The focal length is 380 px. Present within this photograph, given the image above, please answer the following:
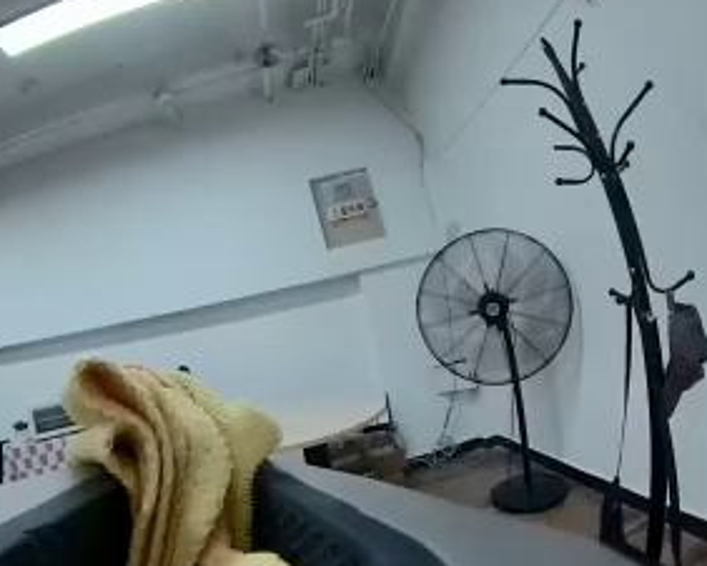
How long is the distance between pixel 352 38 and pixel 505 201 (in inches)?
66.89

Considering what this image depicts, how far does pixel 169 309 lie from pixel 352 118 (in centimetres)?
216.4

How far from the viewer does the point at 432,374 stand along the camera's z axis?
3.13 meters

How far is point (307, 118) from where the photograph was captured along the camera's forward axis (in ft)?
9.98

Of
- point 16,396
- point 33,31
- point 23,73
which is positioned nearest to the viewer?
point 33,31

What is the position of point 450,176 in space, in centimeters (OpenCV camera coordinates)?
(72.2, -75.5, 289.0)

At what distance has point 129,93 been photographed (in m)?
2.33

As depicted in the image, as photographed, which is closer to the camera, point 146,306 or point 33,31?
point 33,31

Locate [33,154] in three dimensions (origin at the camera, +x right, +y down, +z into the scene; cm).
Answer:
(-266.6, -117.8, 239.4)

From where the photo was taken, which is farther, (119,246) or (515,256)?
(119,246)

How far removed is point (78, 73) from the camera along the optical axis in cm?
206.2

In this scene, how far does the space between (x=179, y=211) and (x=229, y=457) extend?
118.27 inches

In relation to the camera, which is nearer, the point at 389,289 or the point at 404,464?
the point at 404,464

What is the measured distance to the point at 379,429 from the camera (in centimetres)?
280.7

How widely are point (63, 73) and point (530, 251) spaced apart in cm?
323.1

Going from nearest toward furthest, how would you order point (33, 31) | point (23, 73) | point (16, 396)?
1. point (33, 31)
2. point (23, 73)
3. point (16, 396)

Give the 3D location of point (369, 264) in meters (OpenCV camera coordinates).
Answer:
(0.127, -0.144, 3.077)

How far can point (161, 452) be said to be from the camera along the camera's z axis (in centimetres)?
8.2

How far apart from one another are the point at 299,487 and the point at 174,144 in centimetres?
323.7

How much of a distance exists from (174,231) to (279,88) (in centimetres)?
150.5

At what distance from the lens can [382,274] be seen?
10.234 ft

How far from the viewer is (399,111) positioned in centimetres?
322.1

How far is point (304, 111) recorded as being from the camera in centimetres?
304.2
